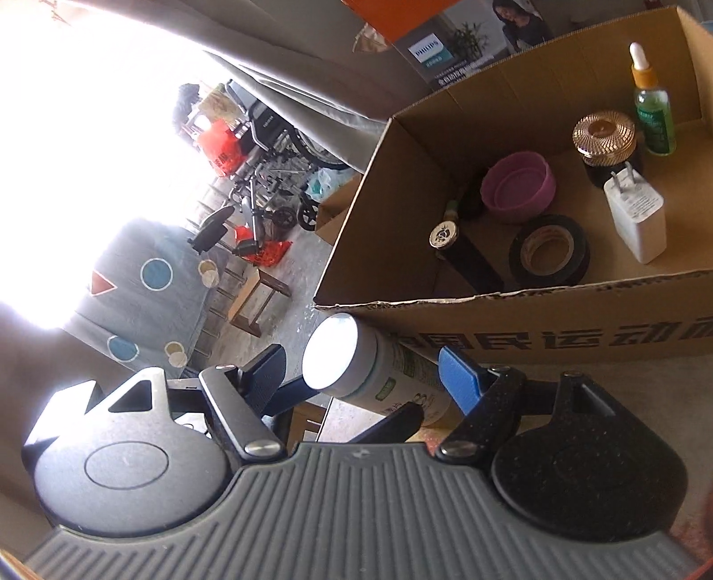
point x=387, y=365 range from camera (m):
0.198
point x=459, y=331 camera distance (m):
0.187
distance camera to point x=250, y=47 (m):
1.011
